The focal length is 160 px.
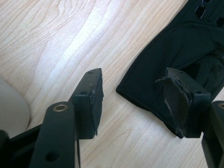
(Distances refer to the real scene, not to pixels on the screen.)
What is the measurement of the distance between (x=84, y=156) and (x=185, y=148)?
0.109m

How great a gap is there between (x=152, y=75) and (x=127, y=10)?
0.302 ft

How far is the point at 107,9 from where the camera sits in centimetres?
19.6

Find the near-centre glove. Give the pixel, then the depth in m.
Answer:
(194,48), 0.175 m

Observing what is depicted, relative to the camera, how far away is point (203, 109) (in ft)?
0.244

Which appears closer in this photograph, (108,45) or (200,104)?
(200,104)

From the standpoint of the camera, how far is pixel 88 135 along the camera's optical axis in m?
0.085

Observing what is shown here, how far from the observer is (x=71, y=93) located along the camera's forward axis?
6.81 inches

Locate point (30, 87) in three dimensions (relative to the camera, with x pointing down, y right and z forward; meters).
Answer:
(0.004, -0.085, 0.172)

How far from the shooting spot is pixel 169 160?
0.541ft

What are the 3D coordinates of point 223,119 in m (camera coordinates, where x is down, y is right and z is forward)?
(0.015, 0.046, 0.061)

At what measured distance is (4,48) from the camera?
0.178m

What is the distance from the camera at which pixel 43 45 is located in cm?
18.2

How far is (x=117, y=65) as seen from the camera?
182mm

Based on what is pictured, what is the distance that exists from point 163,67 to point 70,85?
10.5cm

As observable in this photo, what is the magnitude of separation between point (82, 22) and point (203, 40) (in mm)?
145

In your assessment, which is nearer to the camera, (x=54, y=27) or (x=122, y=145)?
(x=122, y=145)

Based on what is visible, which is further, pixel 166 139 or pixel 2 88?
pixel 166 139
